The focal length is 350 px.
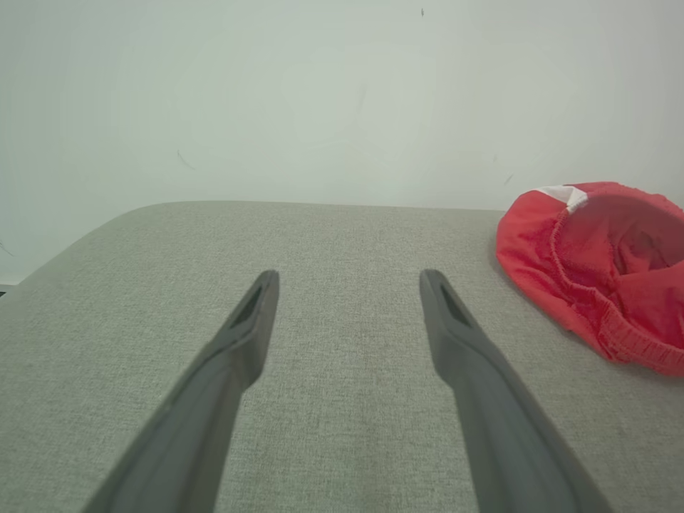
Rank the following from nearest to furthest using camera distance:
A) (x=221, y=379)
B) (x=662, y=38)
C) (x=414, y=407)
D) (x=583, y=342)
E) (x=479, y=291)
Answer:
(x=221, y=379) → (x=414, y=407) → (x=583, y=342) → (x=479, y=291) → (x=662, y=38)

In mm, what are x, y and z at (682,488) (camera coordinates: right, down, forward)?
(183, 124, 168)

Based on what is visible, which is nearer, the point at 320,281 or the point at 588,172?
the point at 320,281

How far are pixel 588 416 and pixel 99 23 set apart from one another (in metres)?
0.772

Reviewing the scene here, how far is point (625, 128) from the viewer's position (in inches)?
22.47

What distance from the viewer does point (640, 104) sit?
1.814 feet

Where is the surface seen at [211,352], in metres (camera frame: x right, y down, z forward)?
(-0.029, 0.022, 0.077)

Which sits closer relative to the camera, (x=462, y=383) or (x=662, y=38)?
(x=462, y=383)

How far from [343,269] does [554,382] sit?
0.607 feet

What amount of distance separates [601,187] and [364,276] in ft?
0.690

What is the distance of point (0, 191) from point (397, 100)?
30.50 inches

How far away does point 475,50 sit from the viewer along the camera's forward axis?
0.532 m

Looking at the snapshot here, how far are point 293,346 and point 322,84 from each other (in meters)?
0.466

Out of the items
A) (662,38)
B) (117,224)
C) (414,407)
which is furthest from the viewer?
(662,38)

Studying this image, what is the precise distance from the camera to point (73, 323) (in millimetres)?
266

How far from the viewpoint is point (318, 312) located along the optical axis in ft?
0.890

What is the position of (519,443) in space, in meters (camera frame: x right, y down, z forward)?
(0.031, 0.033, 0.059)

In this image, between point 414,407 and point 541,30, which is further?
point 541,30

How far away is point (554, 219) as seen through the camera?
0.302m

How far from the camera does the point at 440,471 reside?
0.177 m

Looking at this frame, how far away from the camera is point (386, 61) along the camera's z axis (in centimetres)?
54.5

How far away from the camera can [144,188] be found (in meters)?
0.651

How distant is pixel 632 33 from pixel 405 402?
2.157 feet
